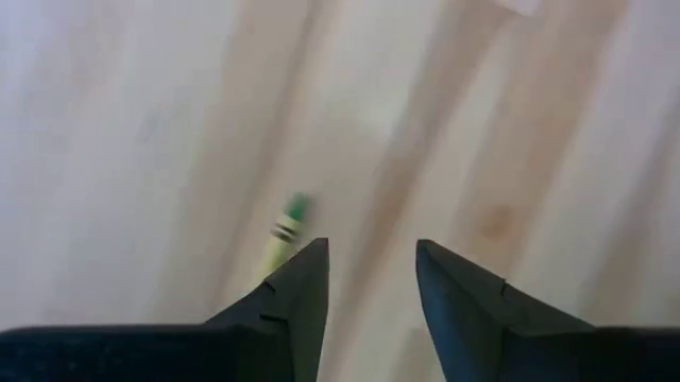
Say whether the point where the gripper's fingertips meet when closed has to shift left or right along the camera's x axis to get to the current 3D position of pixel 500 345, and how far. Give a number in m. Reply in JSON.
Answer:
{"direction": "right", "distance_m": 0.018}

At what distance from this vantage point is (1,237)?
0.163 m

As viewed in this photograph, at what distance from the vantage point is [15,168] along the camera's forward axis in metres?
0.159

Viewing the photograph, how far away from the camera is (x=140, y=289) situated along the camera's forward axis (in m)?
0.171

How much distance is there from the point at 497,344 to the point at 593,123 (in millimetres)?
162

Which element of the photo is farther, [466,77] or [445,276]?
[466,77]

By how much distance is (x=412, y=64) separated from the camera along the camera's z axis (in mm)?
163

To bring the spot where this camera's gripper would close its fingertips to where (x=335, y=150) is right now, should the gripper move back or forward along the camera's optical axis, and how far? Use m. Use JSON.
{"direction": "forward", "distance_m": 0.057}

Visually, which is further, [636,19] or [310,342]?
[636,19]

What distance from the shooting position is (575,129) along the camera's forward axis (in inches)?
6.82

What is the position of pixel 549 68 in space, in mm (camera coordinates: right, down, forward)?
(102, -62, 168)

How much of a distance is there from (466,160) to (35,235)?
21.3 centimetres

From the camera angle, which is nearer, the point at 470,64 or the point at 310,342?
the point at 310,342

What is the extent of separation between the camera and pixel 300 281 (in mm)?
75

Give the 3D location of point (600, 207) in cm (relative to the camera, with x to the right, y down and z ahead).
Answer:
(13.7, 0.7, 18.0)

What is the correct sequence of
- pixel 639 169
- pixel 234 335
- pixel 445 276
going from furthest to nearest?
pixel 639 169
pixel 445 276
pixel 234 335

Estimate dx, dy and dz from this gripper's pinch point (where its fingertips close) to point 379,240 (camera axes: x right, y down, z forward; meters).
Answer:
(0.009, 0.004, 0.066)

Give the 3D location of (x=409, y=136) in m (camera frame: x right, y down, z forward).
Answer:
(0.033, -0.028, 0.168)

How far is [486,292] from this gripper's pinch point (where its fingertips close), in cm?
4.3

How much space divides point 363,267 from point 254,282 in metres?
0.056

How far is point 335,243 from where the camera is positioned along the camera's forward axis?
17.4 centimetres

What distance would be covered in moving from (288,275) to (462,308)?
0.039 meters

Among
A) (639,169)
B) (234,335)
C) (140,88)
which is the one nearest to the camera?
(234,335)

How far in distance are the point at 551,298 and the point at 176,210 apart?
202mm

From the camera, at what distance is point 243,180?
166 mm

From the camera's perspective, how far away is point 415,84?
0.165 metres

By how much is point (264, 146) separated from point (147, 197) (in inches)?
2.42
